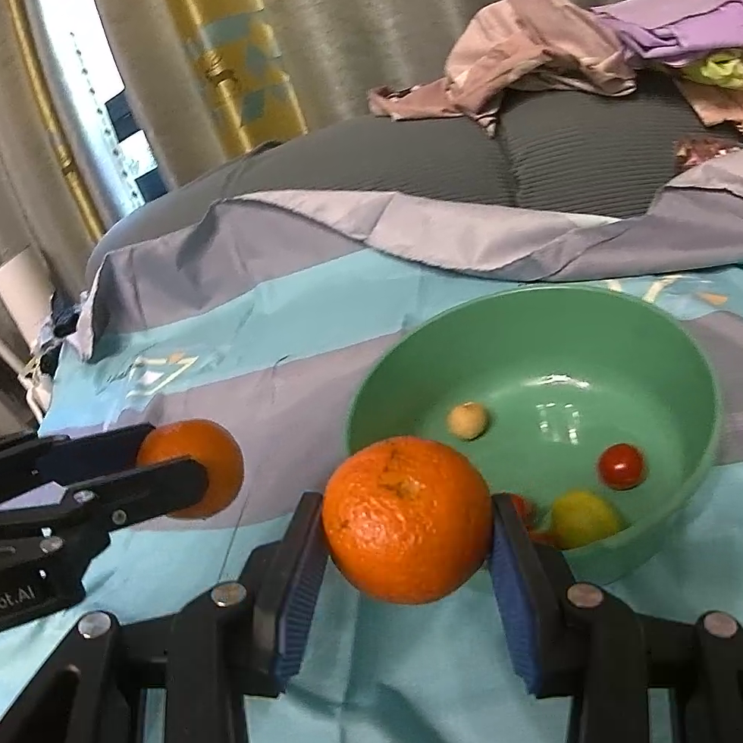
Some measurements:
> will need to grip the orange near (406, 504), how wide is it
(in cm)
3.9
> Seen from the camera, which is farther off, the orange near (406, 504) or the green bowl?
green bowl
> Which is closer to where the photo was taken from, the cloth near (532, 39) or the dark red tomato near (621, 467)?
dark red tomato
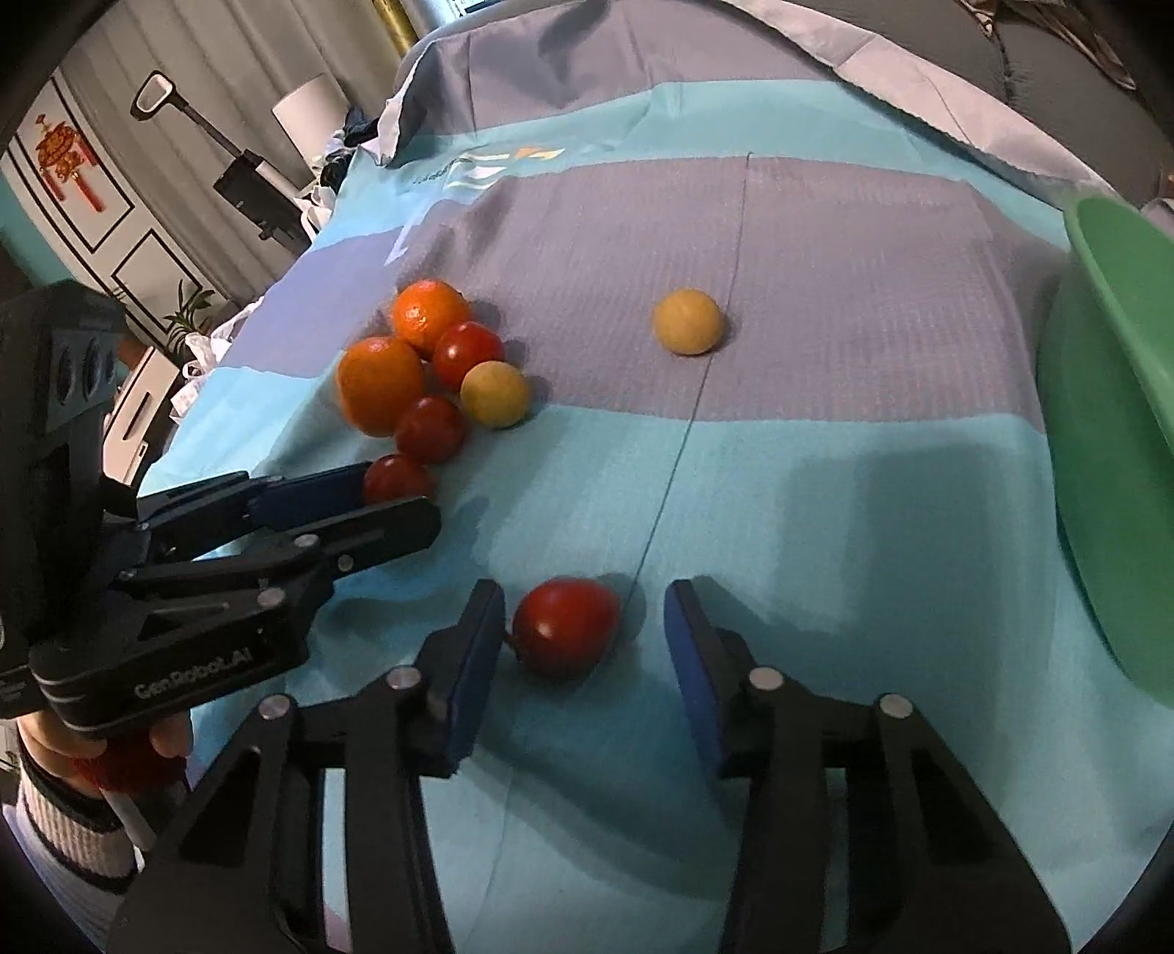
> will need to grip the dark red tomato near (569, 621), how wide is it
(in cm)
2.6
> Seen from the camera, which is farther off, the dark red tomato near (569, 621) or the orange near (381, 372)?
orange
